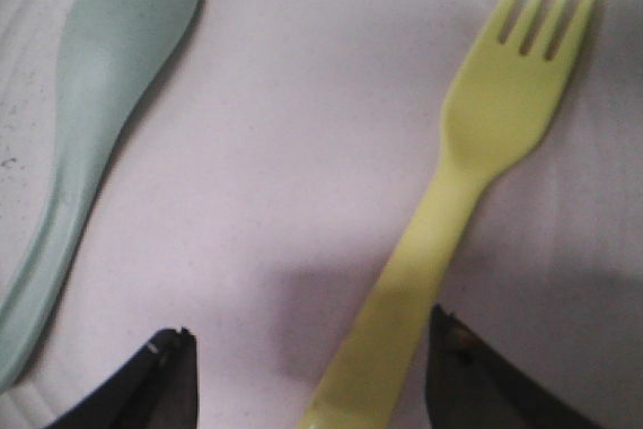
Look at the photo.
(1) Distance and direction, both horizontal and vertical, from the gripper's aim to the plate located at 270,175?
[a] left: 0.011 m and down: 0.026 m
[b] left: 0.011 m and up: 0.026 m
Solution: b
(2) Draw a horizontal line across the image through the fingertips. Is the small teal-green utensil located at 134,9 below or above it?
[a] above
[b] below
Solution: a
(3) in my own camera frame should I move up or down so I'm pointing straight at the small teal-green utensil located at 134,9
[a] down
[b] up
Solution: b
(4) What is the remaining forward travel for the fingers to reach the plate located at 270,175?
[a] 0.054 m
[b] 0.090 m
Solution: a
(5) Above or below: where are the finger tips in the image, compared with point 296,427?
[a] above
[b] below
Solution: a
